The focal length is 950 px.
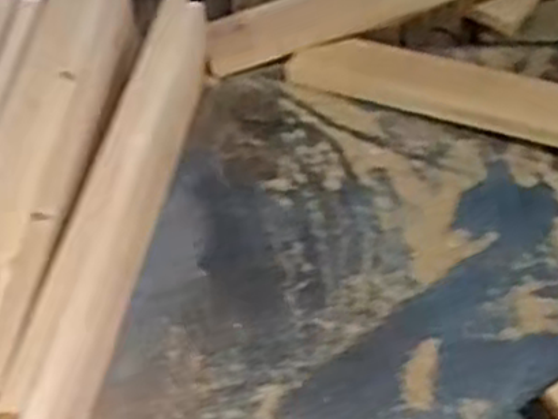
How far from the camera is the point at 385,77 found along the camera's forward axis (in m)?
0.96

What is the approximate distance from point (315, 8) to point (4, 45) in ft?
1.04

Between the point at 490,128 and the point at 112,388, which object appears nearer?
the point at 112,388

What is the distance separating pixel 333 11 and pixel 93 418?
0.51 m

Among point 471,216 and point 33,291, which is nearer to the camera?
point 33,291

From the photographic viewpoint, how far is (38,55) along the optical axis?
0.89 meters

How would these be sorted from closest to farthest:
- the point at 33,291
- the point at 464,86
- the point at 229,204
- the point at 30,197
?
the point at 33,291
the point at 30,197
the point at 229,204
the point at 464,86

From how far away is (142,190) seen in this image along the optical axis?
800 mm

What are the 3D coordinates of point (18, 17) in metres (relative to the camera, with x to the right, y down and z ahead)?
(-0.250, -0.184, 0.939)

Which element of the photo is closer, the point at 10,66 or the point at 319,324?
the point at 319,324

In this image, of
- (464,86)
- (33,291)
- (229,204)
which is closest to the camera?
(33,291)

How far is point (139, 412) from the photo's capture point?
0.70 m

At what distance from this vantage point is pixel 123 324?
0.75 meters

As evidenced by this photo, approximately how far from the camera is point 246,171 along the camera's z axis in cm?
87.9

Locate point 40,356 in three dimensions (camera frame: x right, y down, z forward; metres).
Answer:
(-0.161, 0.100, 0.648)

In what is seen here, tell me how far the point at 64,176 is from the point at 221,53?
10.64 inches

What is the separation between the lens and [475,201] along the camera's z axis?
83.5 centimetres

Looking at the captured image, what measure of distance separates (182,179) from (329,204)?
14.0 cm

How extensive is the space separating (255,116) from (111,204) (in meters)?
0.23

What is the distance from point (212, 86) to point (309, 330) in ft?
1.05

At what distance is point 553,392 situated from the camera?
0.65 m

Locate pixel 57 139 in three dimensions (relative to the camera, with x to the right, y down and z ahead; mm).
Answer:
(-185, -58, 812)

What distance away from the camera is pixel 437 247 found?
80.1 cm
